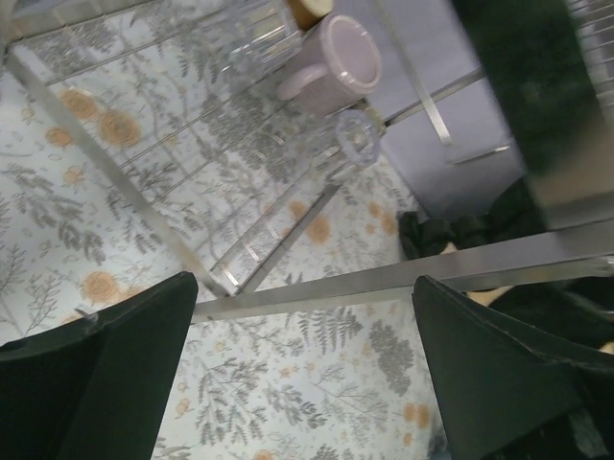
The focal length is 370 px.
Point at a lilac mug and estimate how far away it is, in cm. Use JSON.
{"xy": [336, 69], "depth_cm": 42.0}
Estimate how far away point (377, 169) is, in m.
0.66
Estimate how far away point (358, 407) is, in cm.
52.2
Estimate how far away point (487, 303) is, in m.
0.54
